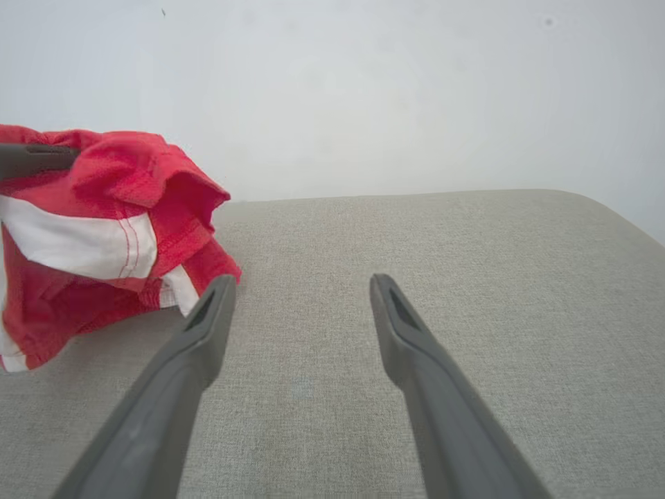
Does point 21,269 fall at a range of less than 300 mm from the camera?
yes
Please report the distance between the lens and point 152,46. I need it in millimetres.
494
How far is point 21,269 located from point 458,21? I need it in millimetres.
580
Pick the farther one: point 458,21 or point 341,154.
point 341,154
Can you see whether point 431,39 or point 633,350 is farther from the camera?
point 431,39
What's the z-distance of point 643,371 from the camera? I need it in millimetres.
235
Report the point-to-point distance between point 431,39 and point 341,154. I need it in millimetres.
215
